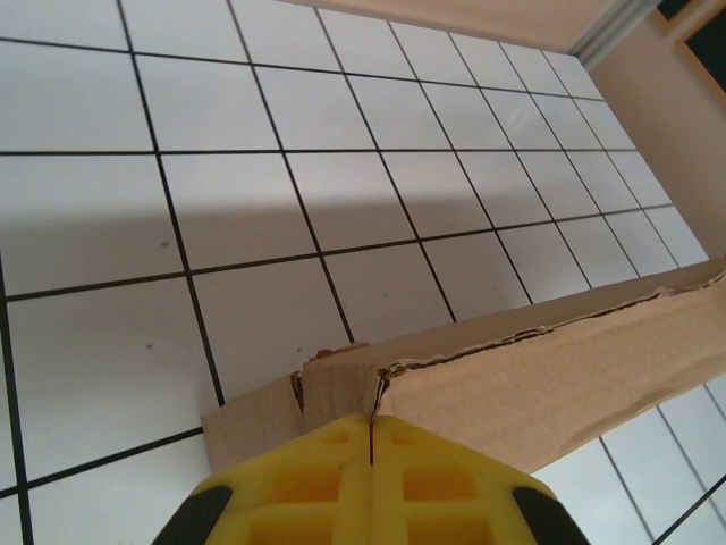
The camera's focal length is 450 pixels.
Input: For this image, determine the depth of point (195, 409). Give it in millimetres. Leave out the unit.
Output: 263
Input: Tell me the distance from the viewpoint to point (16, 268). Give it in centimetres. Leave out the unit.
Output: 25.6
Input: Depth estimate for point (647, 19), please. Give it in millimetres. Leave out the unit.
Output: 719
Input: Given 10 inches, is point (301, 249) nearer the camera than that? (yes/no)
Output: no
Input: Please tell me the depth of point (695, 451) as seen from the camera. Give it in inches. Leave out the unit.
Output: 17.1
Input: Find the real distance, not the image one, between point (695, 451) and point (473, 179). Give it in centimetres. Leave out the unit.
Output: 34.6
